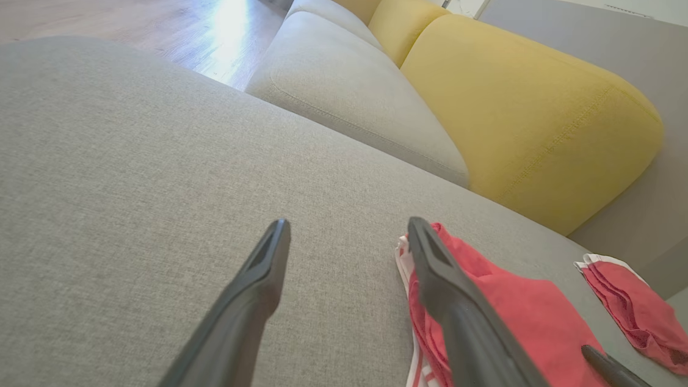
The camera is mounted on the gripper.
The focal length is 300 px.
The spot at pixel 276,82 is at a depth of 59 cm.
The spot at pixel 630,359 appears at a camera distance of 32 cm.
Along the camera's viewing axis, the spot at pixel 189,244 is 19 cm out.
